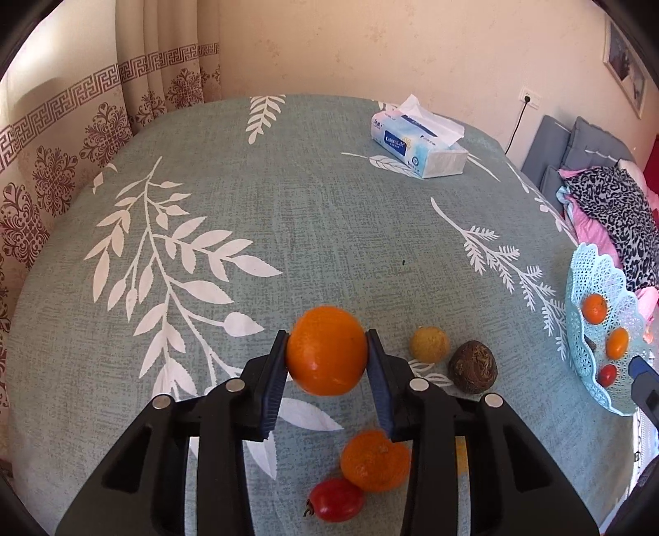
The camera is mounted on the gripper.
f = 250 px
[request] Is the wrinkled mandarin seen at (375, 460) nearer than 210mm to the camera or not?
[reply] yes
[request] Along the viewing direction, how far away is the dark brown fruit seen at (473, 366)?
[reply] 141mm
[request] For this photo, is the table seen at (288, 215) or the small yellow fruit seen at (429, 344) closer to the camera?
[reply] the small yellow fruit
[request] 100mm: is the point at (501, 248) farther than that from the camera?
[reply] yes
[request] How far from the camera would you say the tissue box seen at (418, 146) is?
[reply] 275mm
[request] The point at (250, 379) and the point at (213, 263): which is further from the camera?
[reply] the point at (213, 263)
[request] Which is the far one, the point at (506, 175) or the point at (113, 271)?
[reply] the point at (506, 175)
